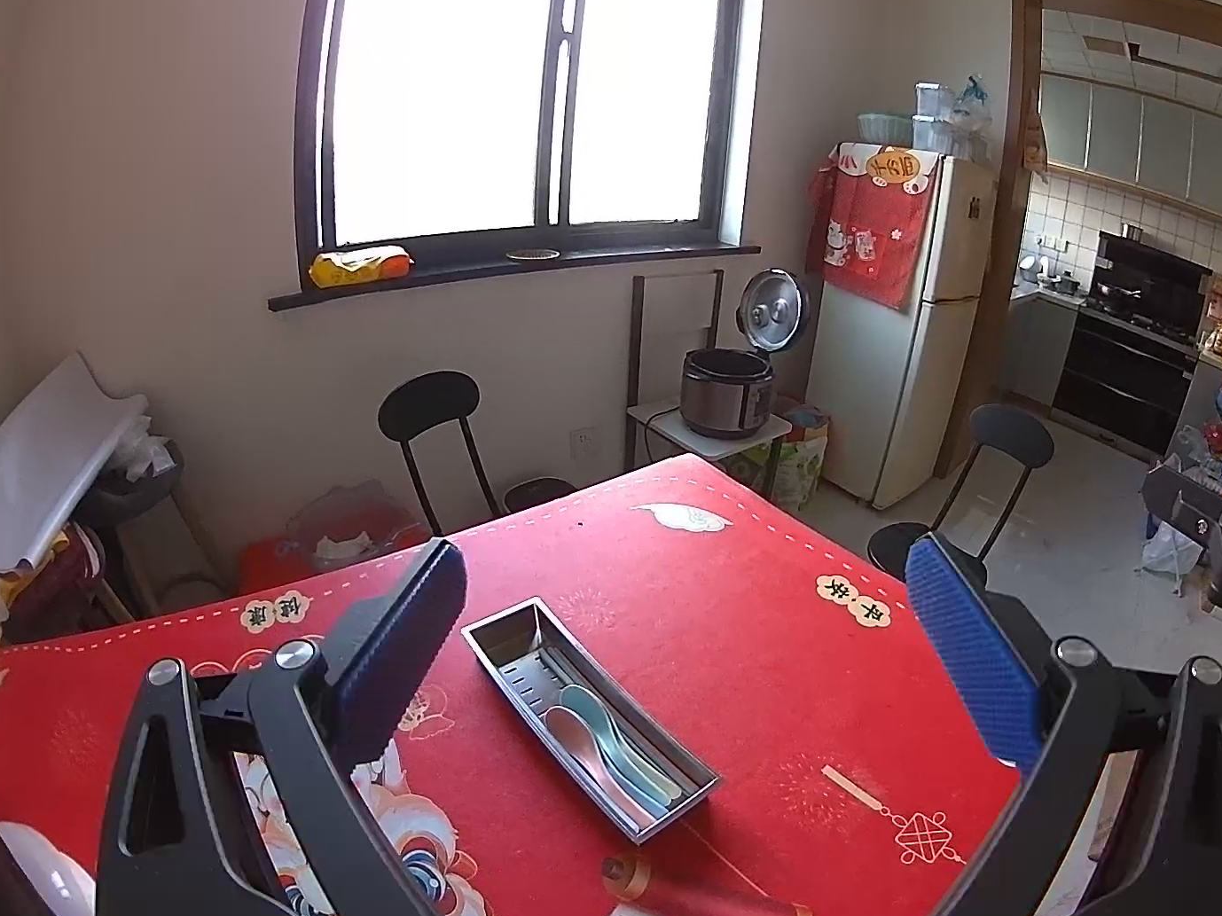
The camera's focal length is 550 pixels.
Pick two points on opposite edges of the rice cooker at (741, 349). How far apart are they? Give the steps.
True span: about 58.3 cm
Edges: (708, 436), (773, 268)
Apparent span = sqrt((773 - 708)^2 + (436 - 268)^2) = 180 px
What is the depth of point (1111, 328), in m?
2.652
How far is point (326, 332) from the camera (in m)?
1.081
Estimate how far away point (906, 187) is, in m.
1.684
